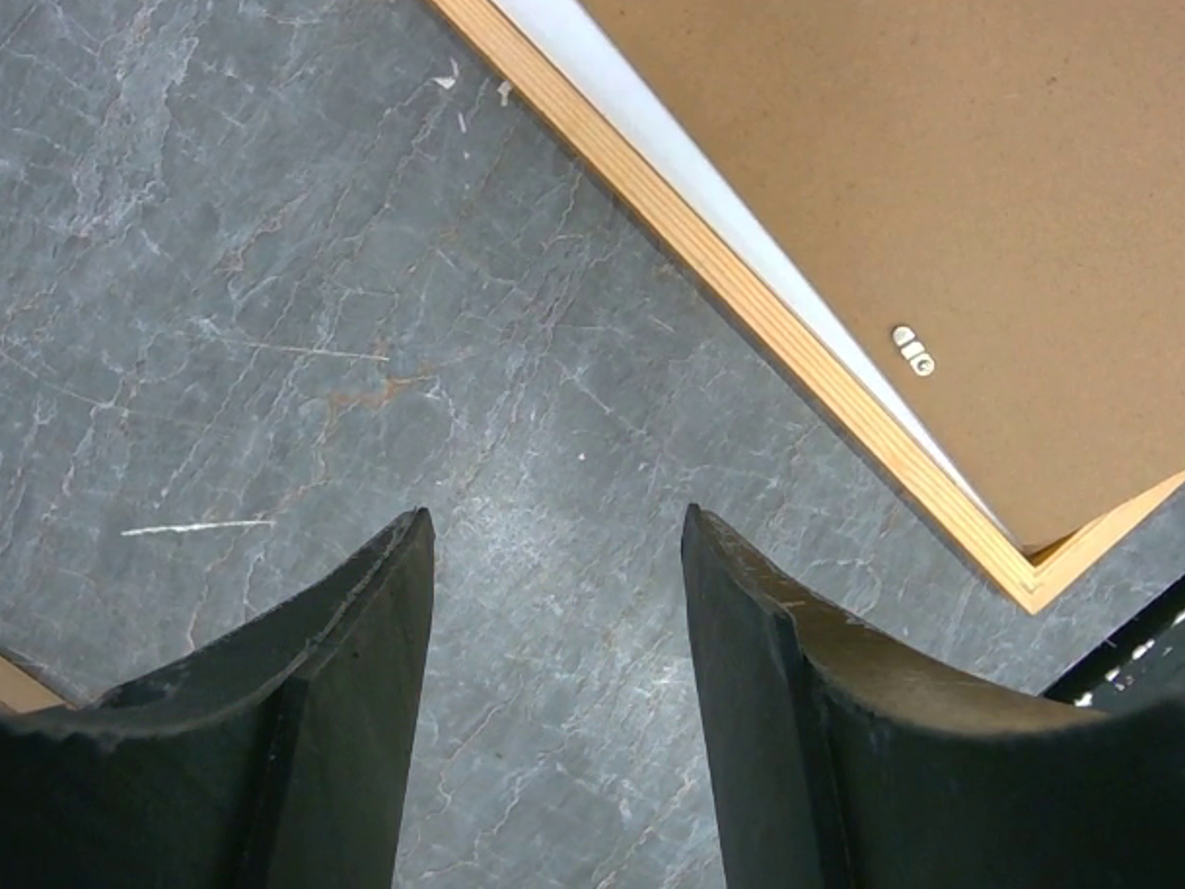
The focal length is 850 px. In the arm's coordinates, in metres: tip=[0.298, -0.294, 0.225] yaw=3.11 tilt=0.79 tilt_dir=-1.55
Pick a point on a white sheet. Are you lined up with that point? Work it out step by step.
White sheet: pixel (553, 22)
Going straight down, the gripper lands at: (585, 424)
Error right in the image ≈ -0.013 m
Error up in the image ≈ 0.164 m
Image right, in the arm's axes = (cos(yaw), sin(yaw)) = (cos(3.11), sin(3.11)) = (-1.000, 0.032)
Image up, in the arm's axes = (-sin(yaw), cos(yaw)) = (-0.032, -1.000)
Move = error right × image right + error up × image up = -0.013 × (-1.000, 0.032) + 0.164 × (-0.032, -1.000) = (0.008, -0.164) m
New position = tip + move = (0.298, -0.294) + (0.008, -0.164) = (0.306, -0.458) m
Distance to move = √(0.008² + (-0.164)²) = 0.164 m
Lined up (within 0.02 m)? 0.164 ≥ 0.02, so no
